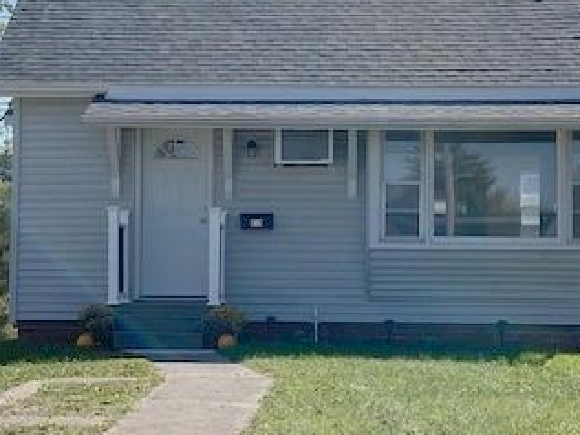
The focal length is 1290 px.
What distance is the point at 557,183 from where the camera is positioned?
15.3 metres

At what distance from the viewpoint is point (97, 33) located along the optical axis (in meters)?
16.8

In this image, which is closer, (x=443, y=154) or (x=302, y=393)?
(x=302, y=393)

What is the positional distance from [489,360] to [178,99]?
199 inches

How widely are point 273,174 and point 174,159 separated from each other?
132 centimetres

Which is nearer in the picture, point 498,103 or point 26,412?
point 26,412

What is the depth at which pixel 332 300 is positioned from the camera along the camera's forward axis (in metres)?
15.7

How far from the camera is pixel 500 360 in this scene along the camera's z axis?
44.2ft

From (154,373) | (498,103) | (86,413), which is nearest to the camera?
(86,413)

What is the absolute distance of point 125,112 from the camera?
1509cm

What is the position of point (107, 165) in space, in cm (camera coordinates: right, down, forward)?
(-227, -65, 1593)

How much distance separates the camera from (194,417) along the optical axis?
9.18 meters

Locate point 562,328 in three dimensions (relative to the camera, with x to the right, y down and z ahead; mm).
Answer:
(3244, 1316, 15399)

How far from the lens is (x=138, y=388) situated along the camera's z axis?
10.8 meters

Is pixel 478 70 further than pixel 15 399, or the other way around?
pixel 478 70

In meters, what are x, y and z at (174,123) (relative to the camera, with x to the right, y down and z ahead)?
(-1.34, -1.10, 14.95)

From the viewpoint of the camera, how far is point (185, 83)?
1599 centimetres

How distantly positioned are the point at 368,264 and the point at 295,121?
1.95 m

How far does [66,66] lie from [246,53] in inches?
90.5

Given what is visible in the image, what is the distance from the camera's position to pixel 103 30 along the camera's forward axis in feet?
55.5

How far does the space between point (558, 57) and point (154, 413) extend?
8749 millimetres

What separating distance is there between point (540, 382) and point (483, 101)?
5.06 m

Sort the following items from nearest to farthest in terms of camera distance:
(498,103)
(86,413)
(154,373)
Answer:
(86,413) → (154,373) → (498,103)
